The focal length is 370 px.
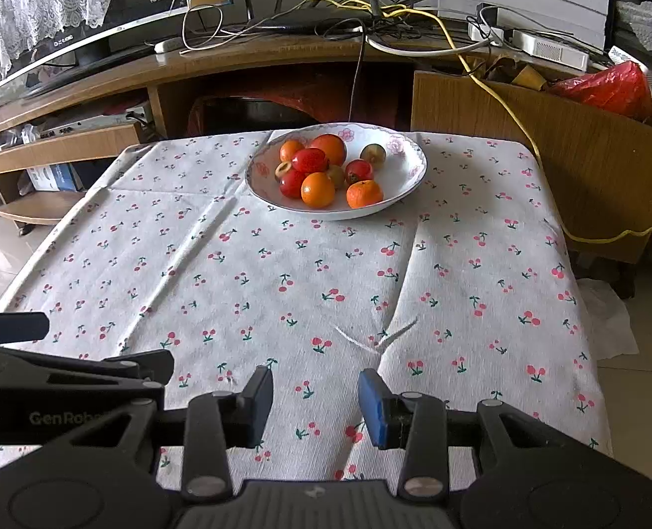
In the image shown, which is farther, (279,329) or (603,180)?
(603,180)

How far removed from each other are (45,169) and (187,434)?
0.994 m

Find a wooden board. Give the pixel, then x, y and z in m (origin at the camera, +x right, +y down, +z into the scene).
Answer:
(549, 130), at (0.291, -0.179, 0.396)

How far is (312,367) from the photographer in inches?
9.30

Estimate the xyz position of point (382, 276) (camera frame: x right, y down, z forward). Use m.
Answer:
(0.044, 0.009, 0.287)

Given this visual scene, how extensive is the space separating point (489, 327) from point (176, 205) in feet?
1.113

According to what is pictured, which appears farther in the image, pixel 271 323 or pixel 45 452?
pixel 271 323

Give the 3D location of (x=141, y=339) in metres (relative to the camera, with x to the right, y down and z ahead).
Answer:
(-0.145, 0.057, 0.262)

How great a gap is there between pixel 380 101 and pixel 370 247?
1.361 feet

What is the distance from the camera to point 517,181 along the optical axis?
364 mm

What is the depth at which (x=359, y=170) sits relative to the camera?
347 millimetres

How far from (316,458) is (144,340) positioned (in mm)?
163

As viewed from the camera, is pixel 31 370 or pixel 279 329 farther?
pixel 279 329

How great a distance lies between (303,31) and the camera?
50.9cm

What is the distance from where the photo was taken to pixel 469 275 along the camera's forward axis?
280 mm

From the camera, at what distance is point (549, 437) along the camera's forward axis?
0.209 feet

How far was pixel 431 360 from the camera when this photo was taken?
23.0 cm

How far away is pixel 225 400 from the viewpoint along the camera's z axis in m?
0.093
